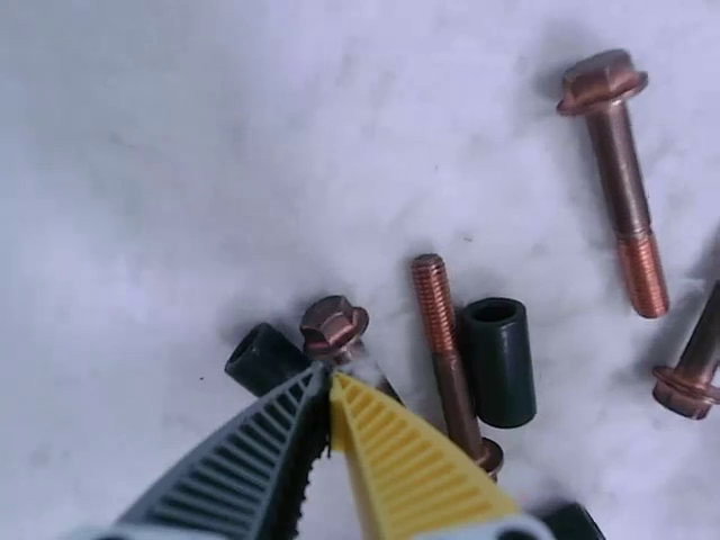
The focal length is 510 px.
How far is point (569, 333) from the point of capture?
0.504ft

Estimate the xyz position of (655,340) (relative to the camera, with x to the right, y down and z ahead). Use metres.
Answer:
(0.089, 0.021, 0.155)

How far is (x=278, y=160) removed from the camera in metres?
0.133

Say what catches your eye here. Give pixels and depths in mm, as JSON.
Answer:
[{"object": "black sleeve", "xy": [261, 358], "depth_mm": 135}, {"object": "copper bolt", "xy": [334, 324], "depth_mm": 134}]

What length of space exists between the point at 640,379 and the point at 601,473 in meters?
0.037

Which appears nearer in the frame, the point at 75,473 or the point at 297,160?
the point at 297,160

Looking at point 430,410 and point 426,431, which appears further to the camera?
point 430,410

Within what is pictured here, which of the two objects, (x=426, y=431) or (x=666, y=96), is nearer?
(x=426, y=431)

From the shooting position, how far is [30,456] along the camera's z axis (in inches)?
6.32

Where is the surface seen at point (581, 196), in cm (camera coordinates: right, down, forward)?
(6.0, -2.0, 13.9)

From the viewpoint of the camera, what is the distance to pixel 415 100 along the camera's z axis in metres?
0.129

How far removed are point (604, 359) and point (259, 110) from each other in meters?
0.125

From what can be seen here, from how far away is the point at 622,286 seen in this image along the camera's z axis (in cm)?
14.9

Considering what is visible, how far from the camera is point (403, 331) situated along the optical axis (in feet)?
0.496

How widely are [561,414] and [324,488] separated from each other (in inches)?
3.19

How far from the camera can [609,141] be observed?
0.125 m

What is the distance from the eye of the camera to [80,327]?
14.7cm

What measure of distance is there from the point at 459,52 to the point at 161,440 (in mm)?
143
